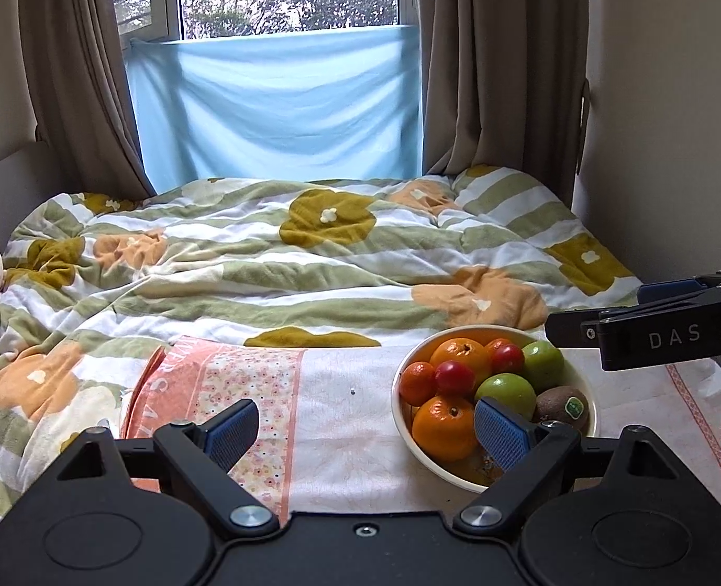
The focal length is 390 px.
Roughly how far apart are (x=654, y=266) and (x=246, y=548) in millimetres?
1273

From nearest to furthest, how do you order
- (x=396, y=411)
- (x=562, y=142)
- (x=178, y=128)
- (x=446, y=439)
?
1. (x=446, y=439)
2. (x=396, y=411)
3. (x=562, y=142)
4. (x=178, y=128)

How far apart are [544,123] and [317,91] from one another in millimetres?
858

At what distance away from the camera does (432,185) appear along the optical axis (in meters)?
1.25

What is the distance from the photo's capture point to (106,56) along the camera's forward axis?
3.368ft

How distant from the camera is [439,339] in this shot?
0.39 metres

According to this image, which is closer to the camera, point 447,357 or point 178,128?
point 447,357

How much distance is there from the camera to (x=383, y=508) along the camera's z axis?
0.28 meters

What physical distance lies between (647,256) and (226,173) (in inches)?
61.73

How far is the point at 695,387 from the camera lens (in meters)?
0.34

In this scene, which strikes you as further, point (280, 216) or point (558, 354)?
point (280, 216)

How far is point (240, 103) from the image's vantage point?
135.3cm

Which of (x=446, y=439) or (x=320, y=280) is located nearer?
(x=446, y=439)

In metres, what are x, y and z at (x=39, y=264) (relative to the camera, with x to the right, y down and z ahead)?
(-0.939, -0.101, 0.855)

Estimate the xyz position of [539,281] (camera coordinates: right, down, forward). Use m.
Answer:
(0.395, -0.029, 0.804)

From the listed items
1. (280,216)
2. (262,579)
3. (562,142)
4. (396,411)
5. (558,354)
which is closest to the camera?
(262,579)

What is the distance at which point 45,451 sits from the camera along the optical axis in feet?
1.57

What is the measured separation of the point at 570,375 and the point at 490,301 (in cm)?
43.2

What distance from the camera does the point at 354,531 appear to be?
5.8 centimetres

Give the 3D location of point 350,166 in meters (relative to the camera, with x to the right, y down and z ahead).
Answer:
(-0.043, -0.506, 1.511)

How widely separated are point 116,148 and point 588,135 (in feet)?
5.87

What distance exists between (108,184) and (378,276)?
1223 millimetres

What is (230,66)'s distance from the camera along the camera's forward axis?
1.26 meters
